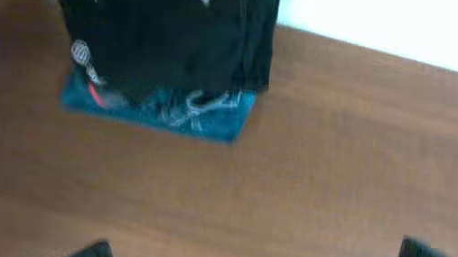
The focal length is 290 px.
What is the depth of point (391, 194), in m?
0.469
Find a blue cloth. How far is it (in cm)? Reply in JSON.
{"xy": [216, 126], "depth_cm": 44.8}
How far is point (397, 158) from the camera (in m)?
0.489
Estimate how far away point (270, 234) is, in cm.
43.4
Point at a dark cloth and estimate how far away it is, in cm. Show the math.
Location: (165, 41)
Edge pixels: (88, 45), (271, 45)
Apparent size = 271 - 88 = 183 px
Actual size ≈ 24.2 cm
Depth = focal length · actual size / apparent size = 290 · 24.2 / 183 = 38.3 cm
